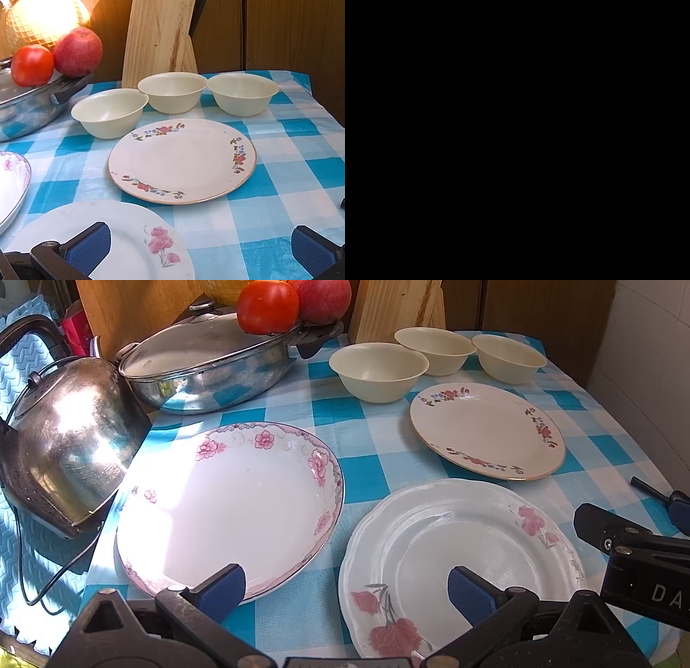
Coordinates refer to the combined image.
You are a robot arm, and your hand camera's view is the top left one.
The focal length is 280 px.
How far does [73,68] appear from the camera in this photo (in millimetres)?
415

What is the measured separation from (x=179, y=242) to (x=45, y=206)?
168 mm

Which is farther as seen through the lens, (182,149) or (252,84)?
(252,84)

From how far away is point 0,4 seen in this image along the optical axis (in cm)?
50.6

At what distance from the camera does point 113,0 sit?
51.6cm

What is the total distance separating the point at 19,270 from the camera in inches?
3.02

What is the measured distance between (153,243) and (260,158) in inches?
7.07

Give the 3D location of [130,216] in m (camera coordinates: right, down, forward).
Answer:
(-0.040, 0.069, 0.250)

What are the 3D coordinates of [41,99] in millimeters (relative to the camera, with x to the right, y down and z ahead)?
(-209, -66, 410)

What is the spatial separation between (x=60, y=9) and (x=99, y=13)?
0.125 m

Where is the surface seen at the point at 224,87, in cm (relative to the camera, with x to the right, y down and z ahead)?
(8.7, -9.0, 46.8)

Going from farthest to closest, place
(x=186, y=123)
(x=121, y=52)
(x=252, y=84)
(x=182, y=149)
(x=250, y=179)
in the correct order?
1. (x=121, y=52)
2. (x=252, y=84)
3. (x=186, y=123)
4. (x=182, y=149)
5. (x=250, y=179)

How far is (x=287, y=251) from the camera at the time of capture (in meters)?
0.215

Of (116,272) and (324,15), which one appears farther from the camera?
(324,15)

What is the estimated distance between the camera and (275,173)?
308 millimetres

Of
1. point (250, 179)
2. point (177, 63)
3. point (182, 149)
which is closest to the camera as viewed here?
point (250, 179)

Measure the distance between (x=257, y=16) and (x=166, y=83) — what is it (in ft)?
0.808

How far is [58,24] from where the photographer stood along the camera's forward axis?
0.420 metres

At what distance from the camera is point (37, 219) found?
247 mm

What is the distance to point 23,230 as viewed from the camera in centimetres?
23.6

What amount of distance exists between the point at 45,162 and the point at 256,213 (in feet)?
0.932

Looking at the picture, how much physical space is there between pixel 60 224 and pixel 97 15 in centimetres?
44.5

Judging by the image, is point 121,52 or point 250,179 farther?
point 121,52
